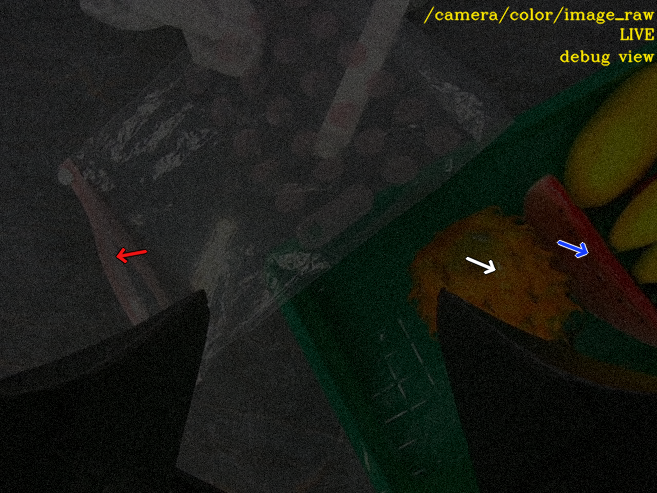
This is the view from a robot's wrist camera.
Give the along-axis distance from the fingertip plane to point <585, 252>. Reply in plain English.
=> Roughly 10.5 cm.
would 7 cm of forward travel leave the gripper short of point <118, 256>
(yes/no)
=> Yes
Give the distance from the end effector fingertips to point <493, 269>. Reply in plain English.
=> About 14.9 cm straight-line.
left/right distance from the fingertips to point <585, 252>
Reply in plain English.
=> Best guess: 19.3 cm right.
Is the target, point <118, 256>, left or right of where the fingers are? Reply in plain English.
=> It's left for point <118, 256>.
